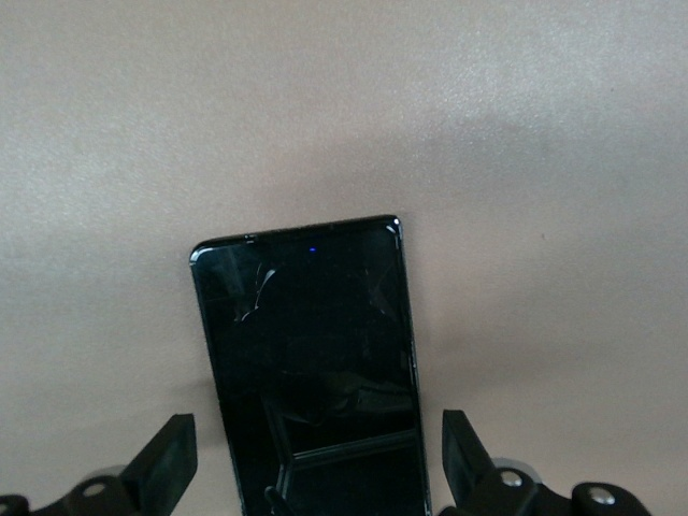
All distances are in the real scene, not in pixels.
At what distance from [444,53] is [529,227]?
67 millimetres

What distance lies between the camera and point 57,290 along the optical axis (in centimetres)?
14.2

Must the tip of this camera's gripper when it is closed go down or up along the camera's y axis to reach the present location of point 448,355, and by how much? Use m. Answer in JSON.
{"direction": "up", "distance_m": 0.027}

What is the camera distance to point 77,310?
144mm

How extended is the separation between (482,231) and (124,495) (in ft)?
0.435

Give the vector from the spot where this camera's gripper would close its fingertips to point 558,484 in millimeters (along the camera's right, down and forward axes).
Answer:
(98, 30, 7)

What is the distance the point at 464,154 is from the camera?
0.144 m

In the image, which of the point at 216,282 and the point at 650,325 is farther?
the point at 650,325

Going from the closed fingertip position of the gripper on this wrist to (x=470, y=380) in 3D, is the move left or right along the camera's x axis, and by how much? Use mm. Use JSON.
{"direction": "right", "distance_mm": 58}

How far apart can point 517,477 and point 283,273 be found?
3.47 inches

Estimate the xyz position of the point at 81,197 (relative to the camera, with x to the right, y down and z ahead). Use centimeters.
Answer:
(-8.8, -2.2, 13.7)

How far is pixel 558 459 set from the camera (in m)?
0.169

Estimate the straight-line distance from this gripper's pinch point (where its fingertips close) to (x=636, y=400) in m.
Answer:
0.127

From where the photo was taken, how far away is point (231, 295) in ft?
0.452

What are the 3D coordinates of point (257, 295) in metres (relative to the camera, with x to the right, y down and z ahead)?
(-0.030, 0.011, 0.139)

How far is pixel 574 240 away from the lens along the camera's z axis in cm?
15.1

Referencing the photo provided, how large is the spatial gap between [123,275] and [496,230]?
132 millimetres

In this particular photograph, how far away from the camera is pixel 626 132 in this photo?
5.74 inches

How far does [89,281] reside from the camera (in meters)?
0.142

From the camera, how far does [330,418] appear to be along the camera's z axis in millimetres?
150

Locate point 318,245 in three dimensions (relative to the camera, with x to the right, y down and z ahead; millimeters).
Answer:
(-9, -6, 137)

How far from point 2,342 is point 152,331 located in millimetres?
51

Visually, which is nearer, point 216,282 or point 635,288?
point 216,282

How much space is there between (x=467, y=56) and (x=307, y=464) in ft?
0.505
